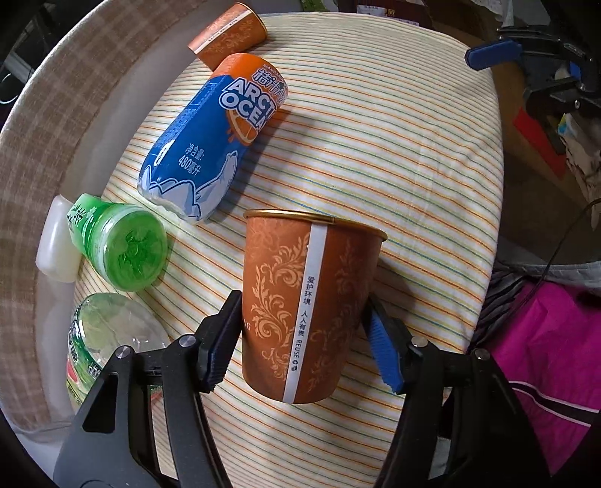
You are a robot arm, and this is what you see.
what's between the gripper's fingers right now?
a brown patterned paper cup
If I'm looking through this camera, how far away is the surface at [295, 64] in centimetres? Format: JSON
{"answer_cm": 19.4}
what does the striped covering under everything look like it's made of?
fabric, maybe cotton
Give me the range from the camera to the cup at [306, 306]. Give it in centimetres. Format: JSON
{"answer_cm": 8.1}
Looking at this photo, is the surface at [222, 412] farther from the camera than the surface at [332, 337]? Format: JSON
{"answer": true}
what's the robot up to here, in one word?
grasping
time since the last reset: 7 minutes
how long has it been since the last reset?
7 minutes
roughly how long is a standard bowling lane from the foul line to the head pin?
it's about 60 feet, or a bit over 18 metres.
